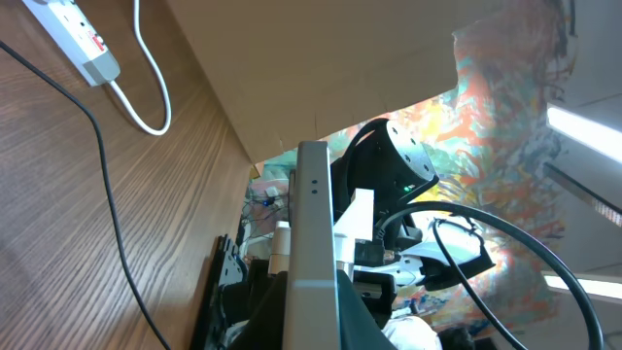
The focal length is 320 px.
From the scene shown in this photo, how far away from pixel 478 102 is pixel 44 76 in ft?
8.47

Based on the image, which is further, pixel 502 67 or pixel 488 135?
pixel 488 135

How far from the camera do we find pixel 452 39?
2.685 ft

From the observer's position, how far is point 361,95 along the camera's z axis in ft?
2.90

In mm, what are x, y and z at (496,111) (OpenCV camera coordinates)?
(1418, -496, 2405)

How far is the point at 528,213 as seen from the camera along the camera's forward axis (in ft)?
9.49

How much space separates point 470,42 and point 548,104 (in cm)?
85.3

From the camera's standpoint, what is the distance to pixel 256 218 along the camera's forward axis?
251.9cm

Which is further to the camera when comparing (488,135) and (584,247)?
(584,247)

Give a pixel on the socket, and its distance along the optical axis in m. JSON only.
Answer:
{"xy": [83, 42], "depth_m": 0.396}

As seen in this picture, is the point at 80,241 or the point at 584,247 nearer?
the point at 80,241

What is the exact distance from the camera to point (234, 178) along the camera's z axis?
80.1 centimetres

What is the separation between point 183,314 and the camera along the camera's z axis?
1.481ft

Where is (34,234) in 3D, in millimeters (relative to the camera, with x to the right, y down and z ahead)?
(-258, 55, 290)

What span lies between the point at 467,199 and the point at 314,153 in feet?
9.82

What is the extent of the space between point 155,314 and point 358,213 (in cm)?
35.9

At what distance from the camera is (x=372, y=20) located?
0.78 metres

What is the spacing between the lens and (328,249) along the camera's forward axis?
0.08 metres
